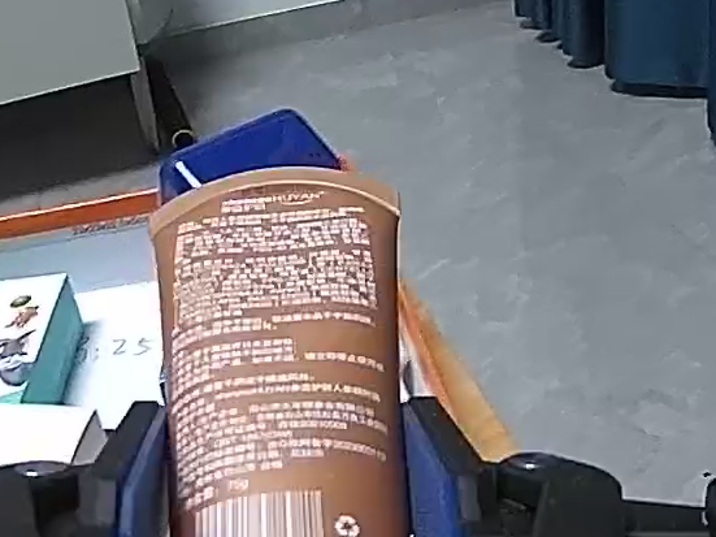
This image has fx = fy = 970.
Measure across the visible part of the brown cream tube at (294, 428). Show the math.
True size ≈ 3.2 cm
Endpoints: (170, 434), (399, 424)
Size in pixels = √((399 - 170)² + (434 - 424)²) = 229 px
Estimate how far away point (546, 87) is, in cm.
156.8
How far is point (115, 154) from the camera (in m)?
1.551
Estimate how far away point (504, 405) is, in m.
0.922
